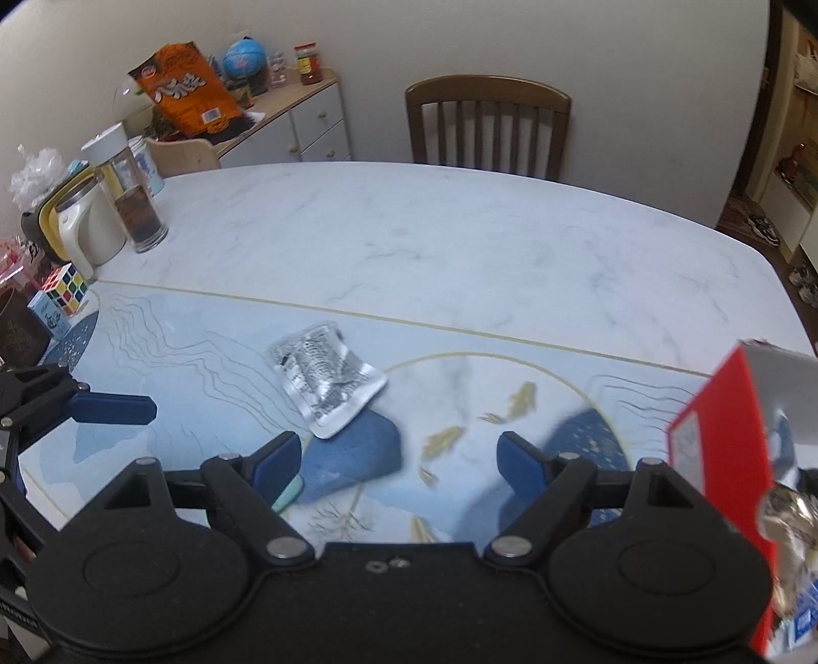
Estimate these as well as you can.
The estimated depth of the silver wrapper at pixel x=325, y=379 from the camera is 11.2 inches.
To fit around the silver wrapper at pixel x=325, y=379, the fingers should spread 2.3 inches.
